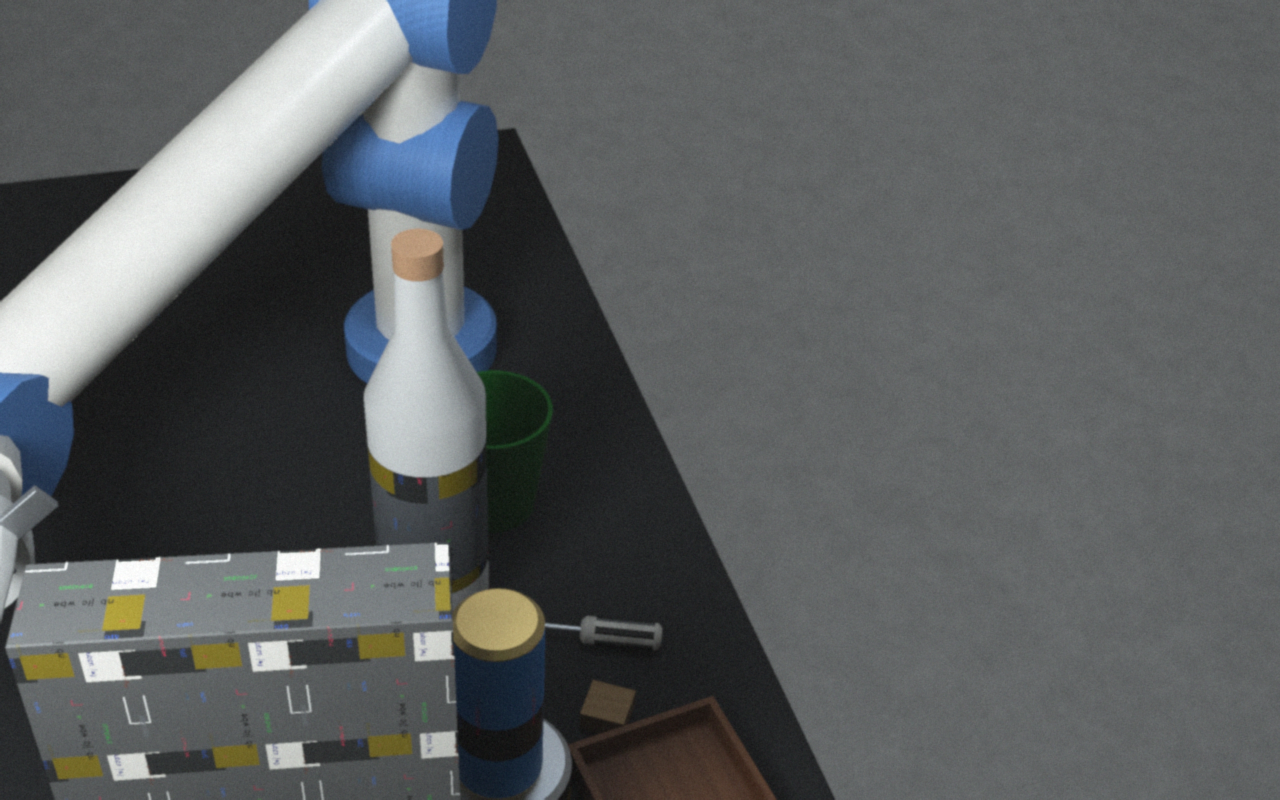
The screwdriver at [617, 632] is how far from the camera? Round it. Spell it out.

One hundred four centimetres.

the camera and the block at [606, 707] more than 50 centimetres apart?

Yes.

Please report the distance between the lens and point [491, 320]. Round it. Spell it out.

One hundred twenty-seven centimetres.

In the actual world, the bottle at [428, 424] is how far from the can at [499, 692]? Round it. Spell it out.

Eighteen centimetres.

please estimate depth for point [274, 439]
Round it. Spell it out.

One hundred twenty centimetres.

